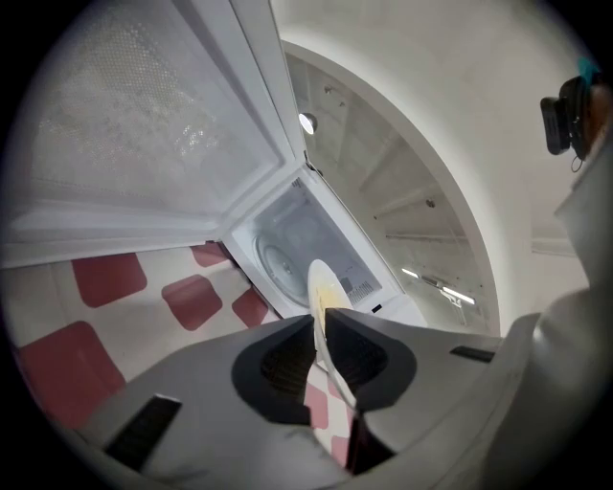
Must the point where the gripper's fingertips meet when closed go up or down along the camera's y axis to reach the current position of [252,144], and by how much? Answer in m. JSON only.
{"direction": "up", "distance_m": 0.158}

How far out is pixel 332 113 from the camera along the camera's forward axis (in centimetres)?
248.0

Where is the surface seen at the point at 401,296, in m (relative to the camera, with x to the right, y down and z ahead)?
(0.182, 0.114, 0.263)

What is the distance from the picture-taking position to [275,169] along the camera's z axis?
0.669 feet

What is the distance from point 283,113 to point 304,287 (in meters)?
0.396

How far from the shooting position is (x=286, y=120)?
0.120 meters

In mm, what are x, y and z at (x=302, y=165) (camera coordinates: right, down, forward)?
(-21, -136, 238)

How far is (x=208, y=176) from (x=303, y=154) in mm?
141

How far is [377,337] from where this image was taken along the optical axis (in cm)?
6.2

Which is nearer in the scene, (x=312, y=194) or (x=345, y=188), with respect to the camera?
(x=312, y=194)

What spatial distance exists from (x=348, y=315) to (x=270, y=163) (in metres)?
0.205

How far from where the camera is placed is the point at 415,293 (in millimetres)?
4243

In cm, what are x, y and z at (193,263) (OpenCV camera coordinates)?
(-19.5, 3.6, 19.4)

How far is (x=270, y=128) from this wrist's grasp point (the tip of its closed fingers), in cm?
17.3

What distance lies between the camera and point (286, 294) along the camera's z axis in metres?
0.308

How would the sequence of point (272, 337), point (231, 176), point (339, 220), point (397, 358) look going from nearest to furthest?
point (397, 358)
point (272, 337)
point (231, 176)
point (339, 220)

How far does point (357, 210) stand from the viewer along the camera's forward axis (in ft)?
14.163

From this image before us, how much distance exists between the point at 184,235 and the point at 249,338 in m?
0.199

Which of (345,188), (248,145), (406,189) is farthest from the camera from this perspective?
(345,188)

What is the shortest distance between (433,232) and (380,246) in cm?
204.9

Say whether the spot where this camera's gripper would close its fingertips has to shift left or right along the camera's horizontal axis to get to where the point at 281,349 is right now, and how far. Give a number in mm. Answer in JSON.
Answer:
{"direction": "left", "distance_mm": 25}

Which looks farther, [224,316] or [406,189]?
[406,189]

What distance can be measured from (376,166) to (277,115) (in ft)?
11.142

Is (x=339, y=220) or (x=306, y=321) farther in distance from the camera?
(x=339, y=220)

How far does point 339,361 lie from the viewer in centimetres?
8.6

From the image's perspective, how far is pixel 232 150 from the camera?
12.2cm

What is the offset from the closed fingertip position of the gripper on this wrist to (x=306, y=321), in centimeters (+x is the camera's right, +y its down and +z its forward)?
(-1.3, 0.1, -1.9)
